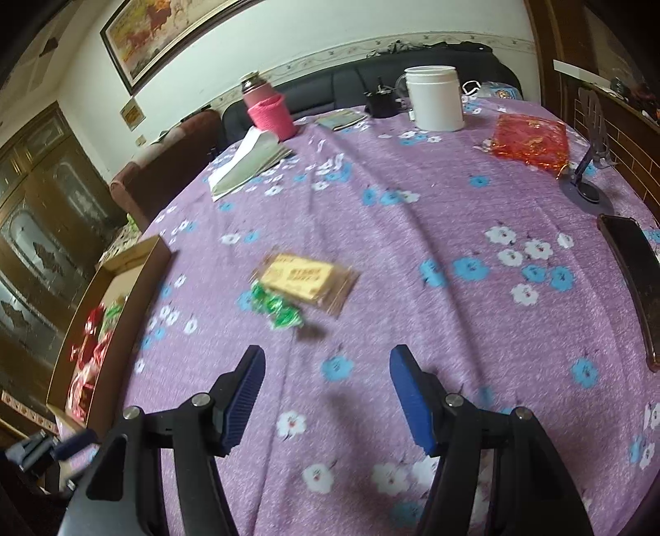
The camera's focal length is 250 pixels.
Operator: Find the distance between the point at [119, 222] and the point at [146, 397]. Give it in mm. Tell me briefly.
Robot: roughly 3452 millimeters
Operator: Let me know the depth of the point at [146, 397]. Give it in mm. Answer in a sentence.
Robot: Its depth is about 186 millimeters.
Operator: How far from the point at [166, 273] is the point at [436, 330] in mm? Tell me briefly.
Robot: Close to 344 millimeters.
